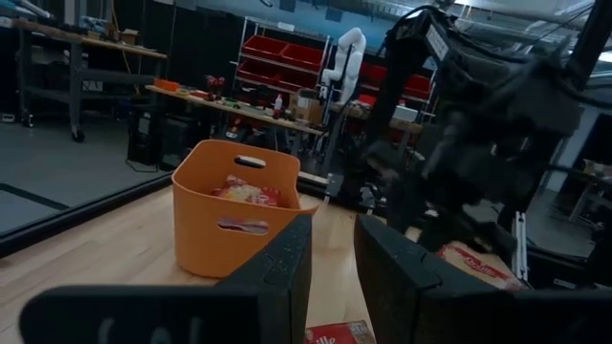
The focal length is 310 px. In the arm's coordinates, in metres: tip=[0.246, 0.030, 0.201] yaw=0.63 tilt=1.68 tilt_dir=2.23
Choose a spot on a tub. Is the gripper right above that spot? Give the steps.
Tub: at (234, 225)
Where the gripper would land: below the image
Gap right in the image ≈ -0.068 m
Gap up in the image ≈ 0.243 m
Image right, in the arm's axes = (cos(yaw), sin(yaw)) = (cos(0.63), sin(0.63)) = (0.808, 0.589)
Image up, in the arm's axes = (-sin(yaw), cos(yaw)) = (-0.589, 0.808)
Move = gap right · image right + gap up · image up = -0.068 · (0.808, 0.589) + 0.243 · (-0.589, 0.808) = (-0.198, 0.156) m
Goal = tip + move = (0.246, 0.030) + (-0.198, 0.156) = (0.048, 0.186) m
Length of the move = √((-0.198)² + 0.156²) = 0.252 m
Lined up (within 0.02 m)? 0.252 ≥ 0.02, so no
